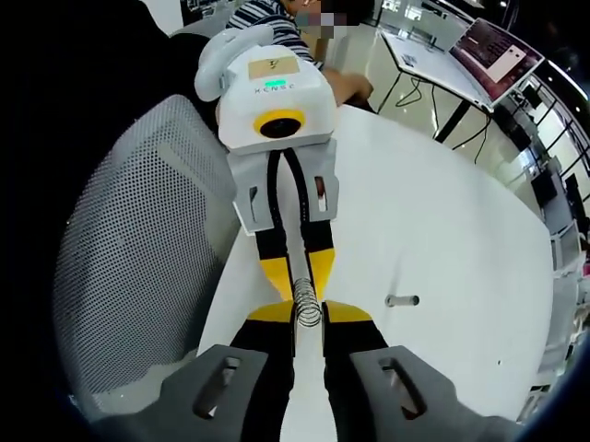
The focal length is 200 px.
What's the z-distance of point (342, 159) from the camera? Tell me briefly.
I'd estimate 308 millimeters.
How far does the camera sit from point (330, 253)? Tell me briefly.
Roughly 149 millimeters.
Depth comparison between point (384, 250) and point (425, 170): which is farther? Tell me briefly.
Point (425, 170), it's more distant.
